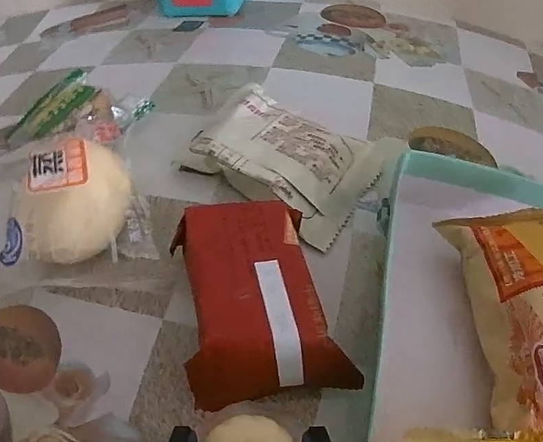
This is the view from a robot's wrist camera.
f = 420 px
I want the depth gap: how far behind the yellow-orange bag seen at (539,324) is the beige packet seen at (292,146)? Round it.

0.08 m

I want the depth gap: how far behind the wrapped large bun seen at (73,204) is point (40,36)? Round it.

0.20 m

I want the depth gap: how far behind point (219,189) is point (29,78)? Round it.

0.09 m

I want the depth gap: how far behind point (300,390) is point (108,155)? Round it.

0.03 m

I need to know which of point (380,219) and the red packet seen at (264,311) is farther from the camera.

point (380,219)

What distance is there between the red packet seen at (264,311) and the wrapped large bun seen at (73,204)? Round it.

0.09 m

